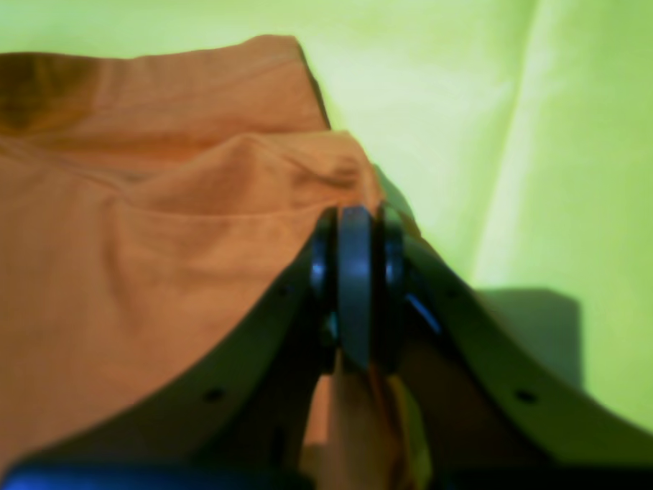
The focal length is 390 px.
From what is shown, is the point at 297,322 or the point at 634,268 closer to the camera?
the point at 297,322

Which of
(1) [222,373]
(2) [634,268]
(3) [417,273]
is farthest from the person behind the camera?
(2) [634,268]

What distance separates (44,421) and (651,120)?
25.7 centimetres

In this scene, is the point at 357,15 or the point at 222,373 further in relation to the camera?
the point at 357,15

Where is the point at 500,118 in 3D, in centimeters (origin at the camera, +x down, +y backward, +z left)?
(-5.0, -15.0, -6.9)

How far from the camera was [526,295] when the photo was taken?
0.460 feet

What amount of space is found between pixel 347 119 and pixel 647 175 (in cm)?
11.9

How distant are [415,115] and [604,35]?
8.3 cm

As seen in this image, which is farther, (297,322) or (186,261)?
(186,261)

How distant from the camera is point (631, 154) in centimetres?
14.2

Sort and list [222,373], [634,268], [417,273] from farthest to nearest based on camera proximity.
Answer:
1. [634,268]
2. [417,273]
3. [222,373]

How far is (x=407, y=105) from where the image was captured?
6.15 inches

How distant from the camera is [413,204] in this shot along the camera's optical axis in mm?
151

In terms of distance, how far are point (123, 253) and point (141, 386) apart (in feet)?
0.164

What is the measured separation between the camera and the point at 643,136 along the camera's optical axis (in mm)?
142

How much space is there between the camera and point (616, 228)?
5.46 inches

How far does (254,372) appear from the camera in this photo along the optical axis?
0.062 metres

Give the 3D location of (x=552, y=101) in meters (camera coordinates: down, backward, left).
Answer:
(-0.057, -0.148, -0.089)

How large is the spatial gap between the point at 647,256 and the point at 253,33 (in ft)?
0.590

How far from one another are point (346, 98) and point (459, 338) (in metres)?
0.121

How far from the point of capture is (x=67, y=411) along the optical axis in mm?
153

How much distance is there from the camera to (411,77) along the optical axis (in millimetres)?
158

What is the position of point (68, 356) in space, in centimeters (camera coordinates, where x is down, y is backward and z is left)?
(4.2, -15.6, 9.6)
